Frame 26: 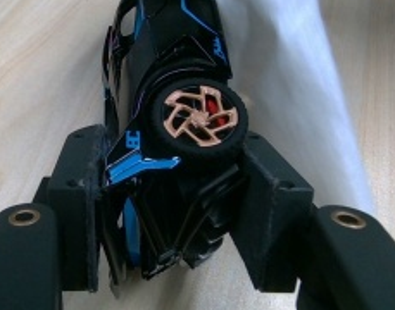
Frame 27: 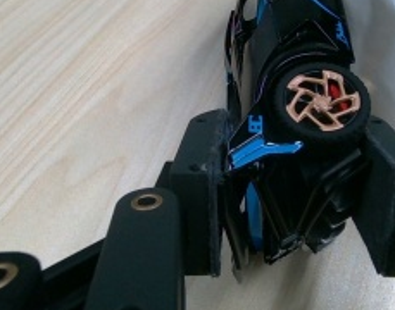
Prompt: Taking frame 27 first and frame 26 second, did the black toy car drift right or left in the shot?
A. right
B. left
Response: B. left

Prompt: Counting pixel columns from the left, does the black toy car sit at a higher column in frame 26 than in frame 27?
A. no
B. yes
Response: A. no

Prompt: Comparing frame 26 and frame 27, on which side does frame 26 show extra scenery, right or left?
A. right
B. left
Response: A. right

